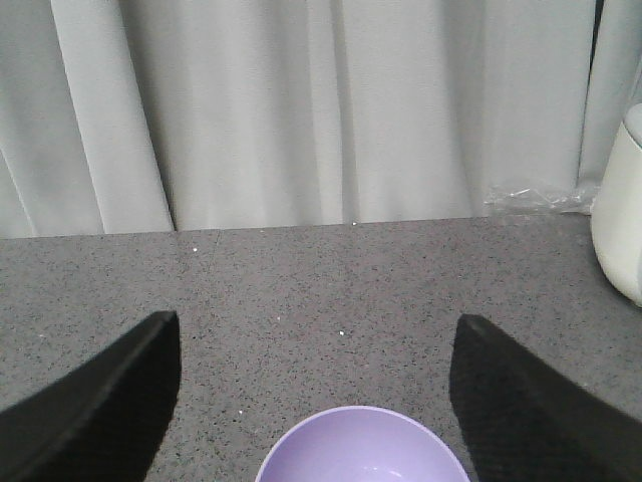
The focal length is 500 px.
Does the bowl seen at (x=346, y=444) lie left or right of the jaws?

right

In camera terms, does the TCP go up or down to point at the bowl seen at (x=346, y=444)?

down

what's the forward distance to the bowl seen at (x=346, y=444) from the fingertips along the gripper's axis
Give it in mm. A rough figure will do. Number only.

174

